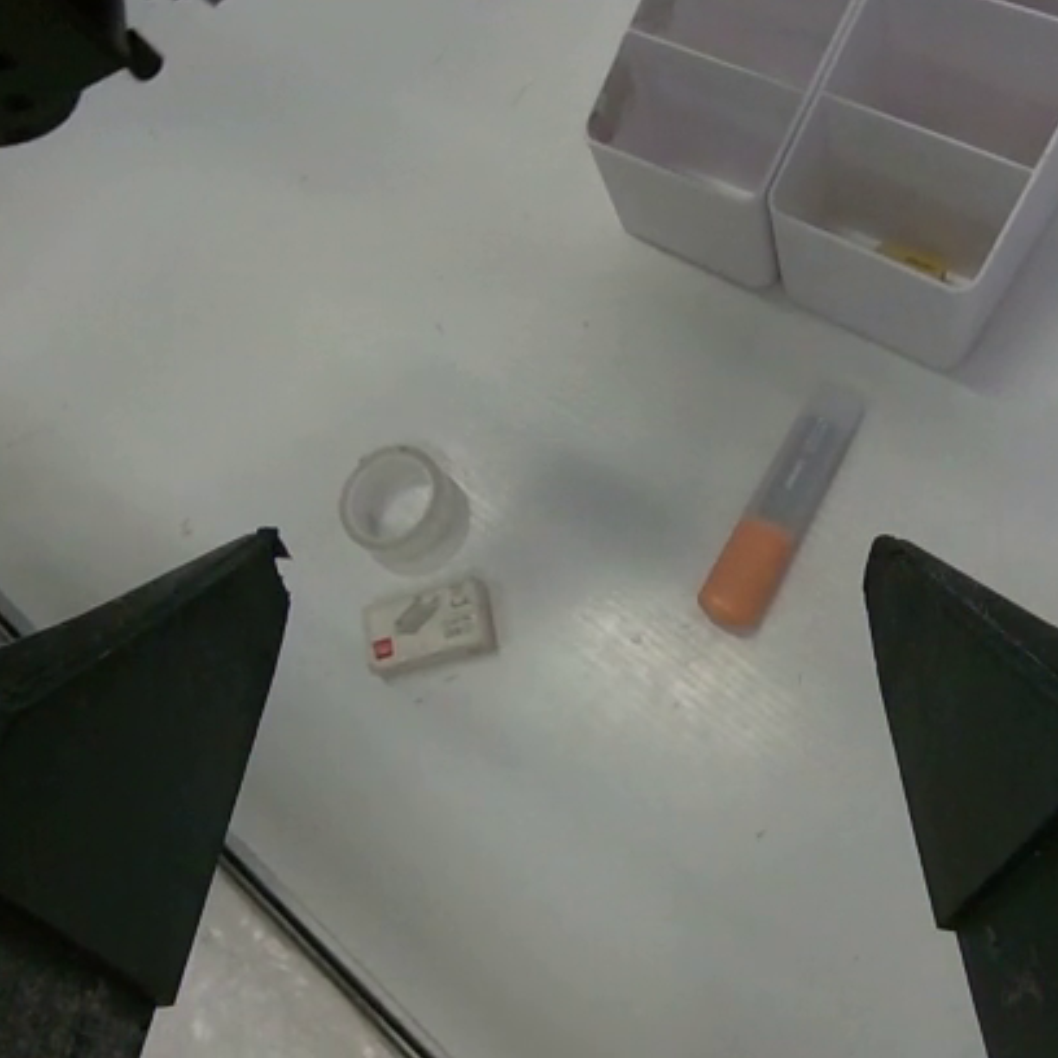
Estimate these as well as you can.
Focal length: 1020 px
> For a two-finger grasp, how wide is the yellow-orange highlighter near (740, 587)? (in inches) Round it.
1
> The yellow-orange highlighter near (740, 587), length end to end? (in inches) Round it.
5
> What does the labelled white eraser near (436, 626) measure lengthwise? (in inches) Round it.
2
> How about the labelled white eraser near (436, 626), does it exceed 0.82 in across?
Yes
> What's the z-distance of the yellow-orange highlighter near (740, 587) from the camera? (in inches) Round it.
16
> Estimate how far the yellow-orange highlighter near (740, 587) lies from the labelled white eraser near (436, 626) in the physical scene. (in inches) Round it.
5
